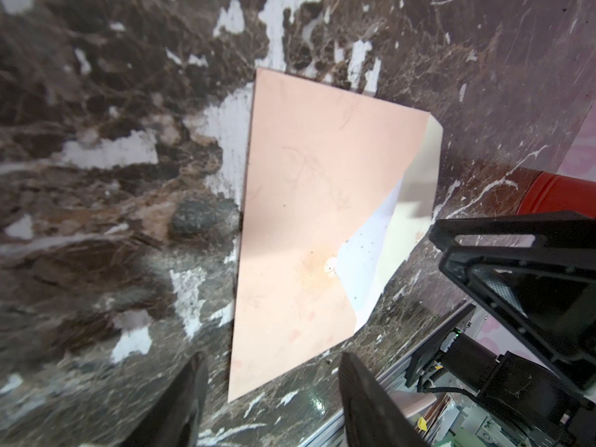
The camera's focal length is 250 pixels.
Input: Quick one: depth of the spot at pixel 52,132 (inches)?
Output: 2.3 inches
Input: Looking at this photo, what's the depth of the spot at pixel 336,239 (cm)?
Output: 15.4 centimetres
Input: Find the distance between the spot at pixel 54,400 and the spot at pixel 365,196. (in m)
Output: 0.167 metres
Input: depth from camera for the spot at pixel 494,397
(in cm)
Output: 37.7 centimetres
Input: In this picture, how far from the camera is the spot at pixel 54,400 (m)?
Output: 0.083 metres
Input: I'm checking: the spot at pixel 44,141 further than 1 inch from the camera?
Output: yep
